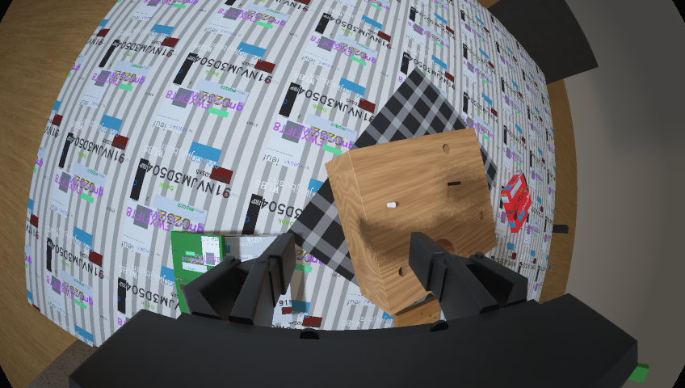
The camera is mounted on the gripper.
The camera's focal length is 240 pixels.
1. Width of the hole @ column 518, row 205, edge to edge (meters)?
0.046 m
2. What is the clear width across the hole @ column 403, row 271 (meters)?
0.012 m
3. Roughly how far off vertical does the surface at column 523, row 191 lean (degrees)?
89 degrees
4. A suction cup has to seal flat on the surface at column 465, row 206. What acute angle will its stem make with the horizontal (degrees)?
90 degrees
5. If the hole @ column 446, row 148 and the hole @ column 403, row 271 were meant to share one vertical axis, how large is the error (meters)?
0.160 m
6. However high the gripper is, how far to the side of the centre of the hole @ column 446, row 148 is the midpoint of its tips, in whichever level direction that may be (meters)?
0.192 m
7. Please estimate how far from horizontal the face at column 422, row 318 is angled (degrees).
1 degree
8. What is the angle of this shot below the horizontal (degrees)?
69 degrees
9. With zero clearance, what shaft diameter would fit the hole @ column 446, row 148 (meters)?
0.014 m
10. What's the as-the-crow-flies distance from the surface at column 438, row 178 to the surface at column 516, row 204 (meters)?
0.340 m
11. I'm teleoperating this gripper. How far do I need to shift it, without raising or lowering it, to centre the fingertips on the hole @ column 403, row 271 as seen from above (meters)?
0.104 m
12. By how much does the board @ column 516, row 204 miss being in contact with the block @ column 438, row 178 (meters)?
0.159 m
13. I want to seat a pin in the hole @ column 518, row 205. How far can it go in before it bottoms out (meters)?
0.003 m
